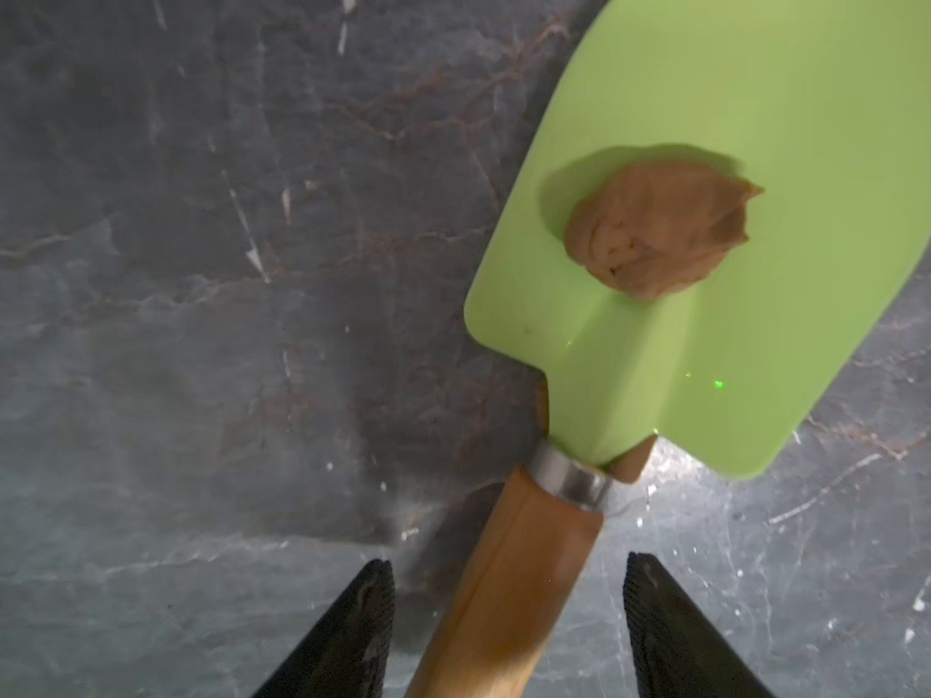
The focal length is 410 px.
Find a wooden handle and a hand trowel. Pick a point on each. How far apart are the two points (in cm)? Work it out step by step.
Wooden handle: pixel (515, 606), depth ~ 8.3 cm
Hand trowel: pixel (831, 209), depth ~ 8.2 cm
Difference in the image plane ~ 9.7 cm
Depth difference = 8.3 - 8.2 = 0.1 cm
Total distance = sqrt(difference in the image plane**2 + depth difference**2) = sqrt(9.7**2 + 0.1**2) = 9.7 cm
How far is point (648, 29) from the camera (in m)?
0.071
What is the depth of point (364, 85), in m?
0.074
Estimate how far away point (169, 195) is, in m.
0.077
